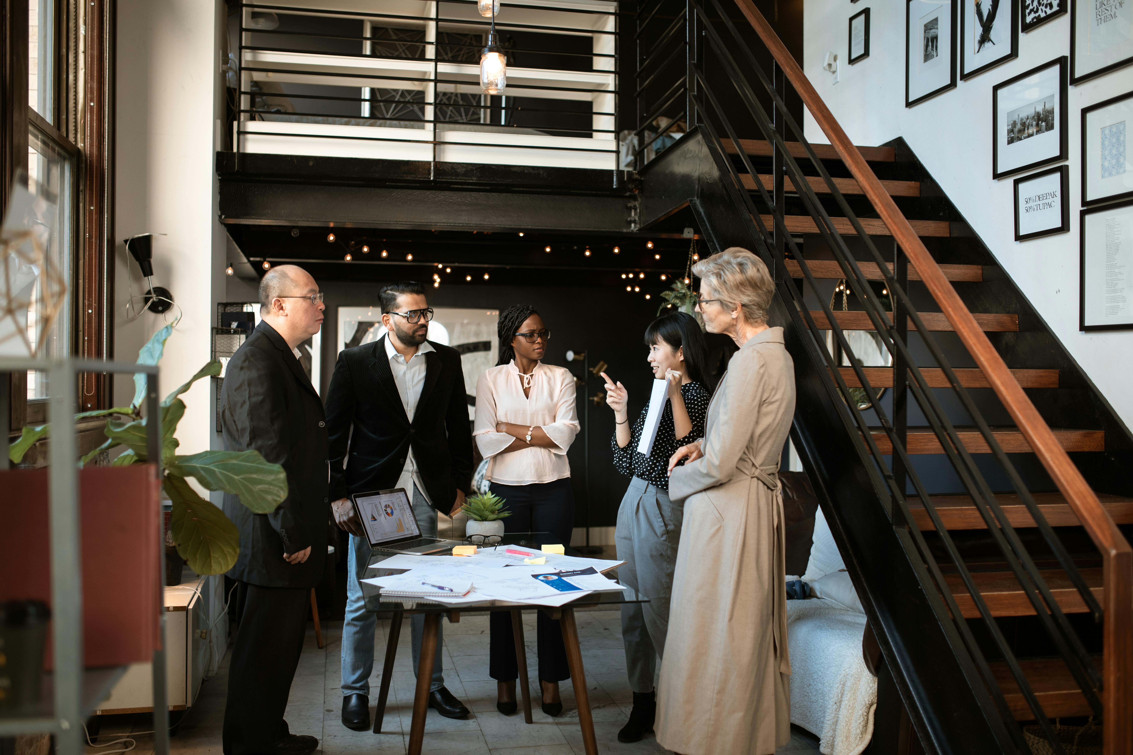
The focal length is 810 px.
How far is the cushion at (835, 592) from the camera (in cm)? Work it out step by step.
Opposite edges: (842, 570), (860, 613)
True size: about 23.7 cm
Size in the image = sqrt((860 - 842)^2 + (613 - 570)^2) = 47 px
Depth = focal length * true size / size in the image = 810 * 23.7 / 47 = 408.4 cm
